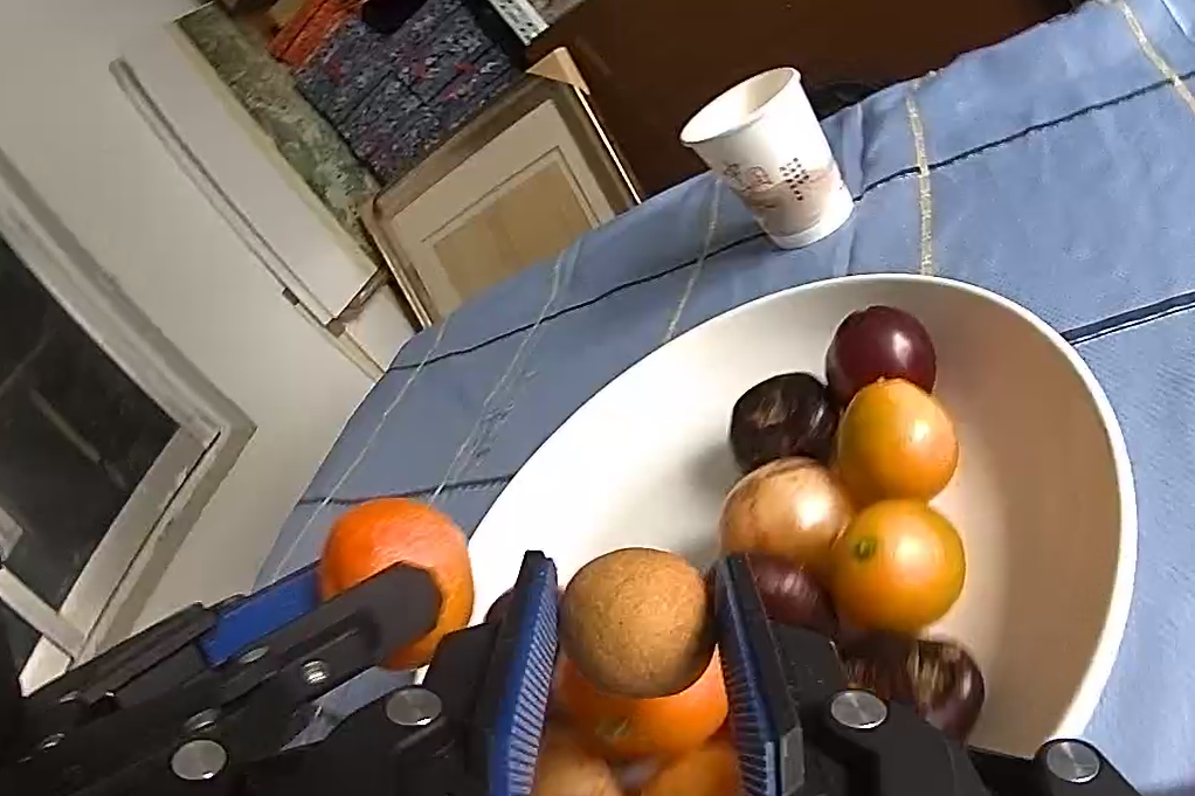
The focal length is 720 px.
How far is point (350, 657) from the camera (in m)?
0.144
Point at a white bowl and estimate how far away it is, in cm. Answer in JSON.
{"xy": [1038, 499], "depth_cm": 18.3}
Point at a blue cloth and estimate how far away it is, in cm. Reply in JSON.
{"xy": [1071, 182], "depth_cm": 28.2}
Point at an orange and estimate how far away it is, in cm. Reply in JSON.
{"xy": [896, 573], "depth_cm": 16.8}
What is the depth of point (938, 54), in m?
1.004
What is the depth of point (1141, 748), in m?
0.126
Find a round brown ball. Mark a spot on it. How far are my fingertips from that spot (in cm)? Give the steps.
Where the fingertips would meet: at (643, 590), depth ≈ 12.9 cm
Round brown ball: at (635, 609), depth ≈ 11.2 cm
Ahead = object depth − fingertip depth = 11.2 − 12.9 = -1.7 cm
Right of the fingertips ≈ -0.2 cm
Down from the fingertips ≈ -0.1 cm
Total distance = √(ahead² + right² + down²) = √((-1.7)² + (-0.2)² + (-0.1)²) = 1.7 cm
